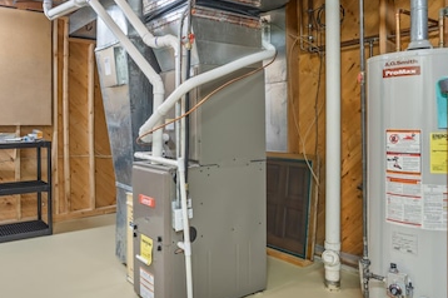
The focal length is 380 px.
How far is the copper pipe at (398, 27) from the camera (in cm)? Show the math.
Edge pixels: (398, 8), (397, 51)
Real span ≈ 29.1 cm
Span in the image = √((398 − 397)² + (51 − 8)²) = 43 px
Depth = focal length × real span ÷ span in the image = 380 × 29.1 ÷ 43 = 257.2 cm
